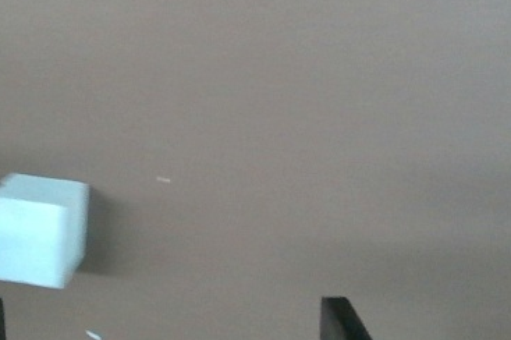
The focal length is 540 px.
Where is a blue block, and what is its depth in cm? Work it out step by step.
Position in the image: (34, 218)
Edges: (28, 283), (36, 177)
Size in pixels = √((36 − 28)² + (283 − 177)²) = 106 px
True size ≈ 7.9 cm
Depth = focal length × true size ÷ size in pixels = 540 × 7.9 ÷ 106 = 40.2 cm
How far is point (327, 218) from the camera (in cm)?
42.5
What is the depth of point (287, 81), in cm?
40.6
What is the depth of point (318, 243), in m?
0.43
